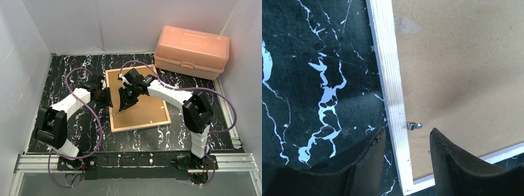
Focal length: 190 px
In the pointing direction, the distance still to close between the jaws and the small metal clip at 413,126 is 3.0 cm.
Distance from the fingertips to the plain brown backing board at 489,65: 11.5 cm.
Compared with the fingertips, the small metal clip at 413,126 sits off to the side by 0.7 cm to the right.
